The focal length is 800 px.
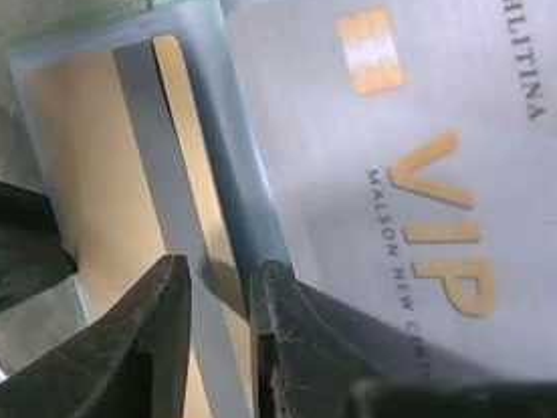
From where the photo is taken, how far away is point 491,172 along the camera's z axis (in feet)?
0.34

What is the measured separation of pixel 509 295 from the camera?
107mm

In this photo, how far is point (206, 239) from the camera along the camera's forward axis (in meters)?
0.15

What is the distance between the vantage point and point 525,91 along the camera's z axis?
0.10m

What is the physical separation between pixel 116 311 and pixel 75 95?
62mm

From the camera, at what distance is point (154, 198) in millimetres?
157

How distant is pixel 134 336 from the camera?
0.348ft

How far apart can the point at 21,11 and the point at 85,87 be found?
3.8 cm

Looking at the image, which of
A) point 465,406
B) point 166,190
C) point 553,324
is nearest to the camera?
point 465,406

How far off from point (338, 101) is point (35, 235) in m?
0.09

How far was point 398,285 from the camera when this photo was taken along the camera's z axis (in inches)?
4.69

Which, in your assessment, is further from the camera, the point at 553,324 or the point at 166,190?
the point at 166,190

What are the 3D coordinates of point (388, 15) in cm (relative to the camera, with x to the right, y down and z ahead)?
(1.4, -2.6, 10.4)

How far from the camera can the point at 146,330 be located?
4.28 inches

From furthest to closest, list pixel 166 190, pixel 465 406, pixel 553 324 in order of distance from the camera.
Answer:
pixel 166 190 → pixel 553 324 → pixel 465 406

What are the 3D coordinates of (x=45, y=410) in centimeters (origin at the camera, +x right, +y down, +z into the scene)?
(-2.4, 2.1, 8.1)

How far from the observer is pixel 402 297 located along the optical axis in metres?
0.12

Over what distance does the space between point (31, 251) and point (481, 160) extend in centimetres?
11.0

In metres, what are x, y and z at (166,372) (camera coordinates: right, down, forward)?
(-0.016, 0.023, 0.113)

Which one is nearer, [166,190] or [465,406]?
[465,406]

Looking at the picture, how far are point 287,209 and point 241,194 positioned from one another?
1.7 centimetres
